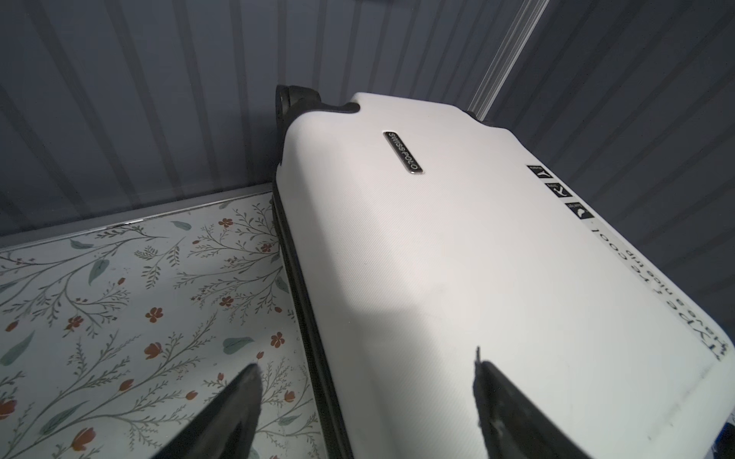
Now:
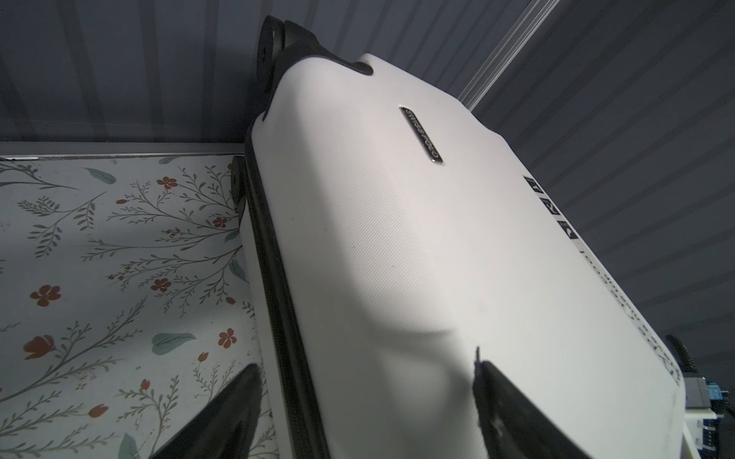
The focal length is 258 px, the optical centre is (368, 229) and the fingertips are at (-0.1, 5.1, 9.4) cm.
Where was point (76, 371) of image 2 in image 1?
[176, 367]
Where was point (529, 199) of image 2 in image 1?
[533, 188]
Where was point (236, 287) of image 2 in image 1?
[281, 299]
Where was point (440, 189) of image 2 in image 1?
[419, 195]
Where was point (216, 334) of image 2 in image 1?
[269, 337]
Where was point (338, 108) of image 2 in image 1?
[325, 149]
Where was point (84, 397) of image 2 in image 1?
[182, 385]
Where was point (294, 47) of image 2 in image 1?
[296, 105]
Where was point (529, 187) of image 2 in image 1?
[533, 175]
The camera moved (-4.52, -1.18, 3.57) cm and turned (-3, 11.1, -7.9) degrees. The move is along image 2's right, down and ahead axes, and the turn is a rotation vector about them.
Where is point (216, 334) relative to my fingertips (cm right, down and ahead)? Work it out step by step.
Same point in image 1: (269, 337)
Lens distortion: small
With the camera's turn undone = (269, 337) rotated by (3, -11.1, 7.9) degrees = (194, 313)
Disparity in x = 194 - 216 = -22 px
Pixels from centre = 194 - 368 = -174 px
Depth = (focal length × move right - pixels from centre × move ahead) / disparity = (258 × (-4.52) - (-174) × 3.57) / (-22) = (-1166.16 - (-621.18)) / (-22) = -544.98 / (-22) = 24.8 cm
Right of the camera ≈ -14.6 cm
Down from the camera ≈ 9.5 cm
Offset = (right, down, depth) - fingertips = (-14.6, 9.5, 24.8) - (-0.1, 5.1, 9.4) = (-14.5, 4.4, 15.4) cm
Would closing now pinch that exact spot? no
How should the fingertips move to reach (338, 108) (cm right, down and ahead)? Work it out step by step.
Same point in image 1: (325, 149)
Lens distortion: small
With the camera's turn undone = (325, 149) rotated by (3, -11.1, 7.9) degrees = (284, 120)
Disparity in x = 284 - 338 = -54 px
Pixels from centre = 284 - 368 = -84 px
Depth = (focal length × move right - pixels from centre × move ahead) / disparity = (258 × (-4.52) - (-84) × 3.57) / (-54) = (-1166.16 - (-299.88)) / (-54) = -866.28 / (-54) = 16.0 cm
Right of the camera ≈ -1.8 cm
Down from the camera ≈ -7.1 cm
Offset = (right, down, depth) - fingertips = (-1.8, -7.1, 16.0) - (-0.1, 5.1, 9.4) = (-1.7, -12.2, 6.6) cm
Would closing now pinch that exact spot? no
